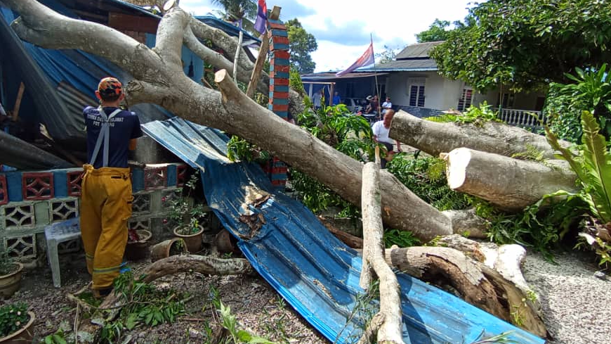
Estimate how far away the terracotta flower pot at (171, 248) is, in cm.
342.8
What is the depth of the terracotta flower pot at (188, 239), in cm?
357.8
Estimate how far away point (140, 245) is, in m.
3.558
